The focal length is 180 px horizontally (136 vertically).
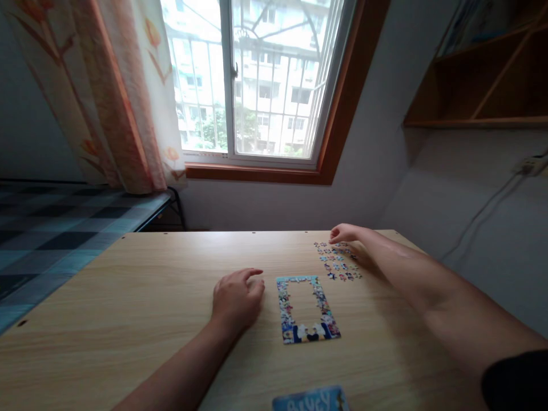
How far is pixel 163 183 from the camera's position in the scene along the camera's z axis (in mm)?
1023

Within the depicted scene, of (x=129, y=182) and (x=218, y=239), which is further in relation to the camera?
(x=129, y=182)

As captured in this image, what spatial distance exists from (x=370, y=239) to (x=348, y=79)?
3.536 ft

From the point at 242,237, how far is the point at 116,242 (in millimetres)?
323

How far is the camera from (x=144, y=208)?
3.069 feet

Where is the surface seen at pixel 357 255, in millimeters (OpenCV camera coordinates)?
(247, 197, 514)

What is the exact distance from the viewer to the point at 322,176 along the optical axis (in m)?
1.206

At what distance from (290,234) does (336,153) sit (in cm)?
82.4

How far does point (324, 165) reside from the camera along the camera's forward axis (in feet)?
3.813

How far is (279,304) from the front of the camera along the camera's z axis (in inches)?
14.25

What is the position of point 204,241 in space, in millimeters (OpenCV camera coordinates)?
(-199, 138, 549)

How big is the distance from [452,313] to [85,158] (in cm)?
140.8

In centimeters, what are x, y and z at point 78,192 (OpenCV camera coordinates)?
(-94.8, -8.5, 98.6)

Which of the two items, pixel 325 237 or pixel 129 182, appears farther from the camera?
pixel 129 182

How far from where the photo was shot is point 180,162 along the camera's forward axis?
1.097 metres

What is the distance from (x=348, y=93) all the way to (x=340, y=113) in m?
0.120

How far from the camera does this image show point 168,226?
126.8 centimetres

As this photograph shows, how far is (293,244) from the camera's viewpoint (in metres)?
0.555

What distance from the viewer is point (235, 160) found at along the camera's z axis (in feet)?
4.007

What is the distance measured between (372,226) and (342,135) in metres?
0.860
